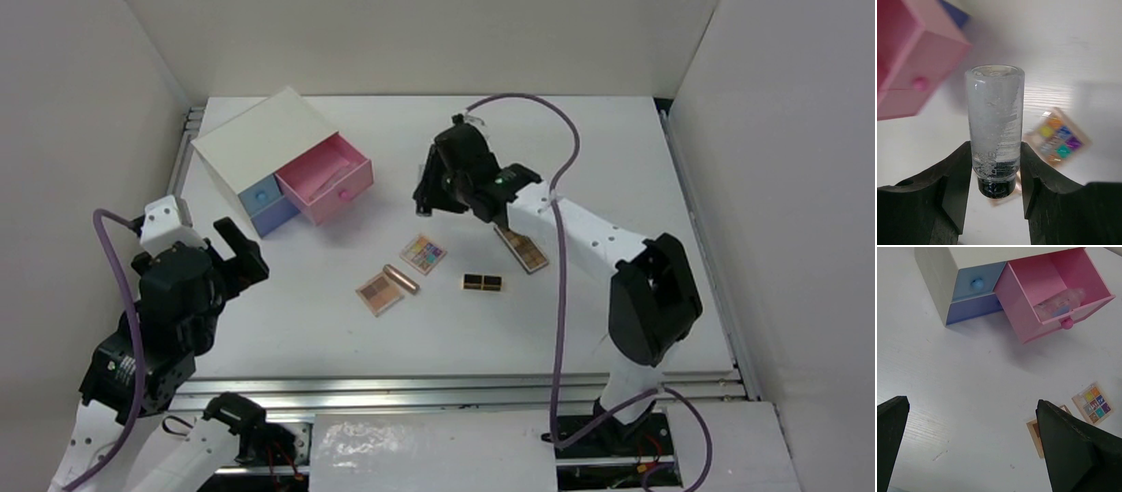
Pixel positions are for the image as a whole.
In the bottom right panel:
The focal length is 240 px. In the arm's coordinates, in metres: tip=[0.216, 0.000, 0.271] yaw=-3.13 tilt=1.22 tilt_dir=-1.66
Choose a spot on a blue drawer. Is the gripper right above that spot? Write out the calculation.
Blue drawer: at (976, 285)
Where the gripper would land: (935, 437)
Gap right in the picture ~ 0.035 m
Gap up in the picture ~ 0.209 m
Picture right, in the arm's axes = (cos(yaw), sin(yaw)) = (cos(-3.13), sin(-3.13)) = (-1.000, -0.012)
Picture up, in the arm's axes = (-sin(yaw), cos(yaw)) = (0.012, -1.000)
Move = gap right * picture right + gap up * picture up = 0.035 * (-1.000, -0.012) + 0.209 * (0.012, -1.000) = (-0.032, -0.209) m
New position = tip + move = (0.216, 0.000) + (-0.032, -0.209) = (0.184, -0.209) m
Distance to move = sqrt((-0.032)**2 + (-0.209)**2) = 0.211 m
Lined up (within 0.02 m)? 0.211 >= 0.02, so no
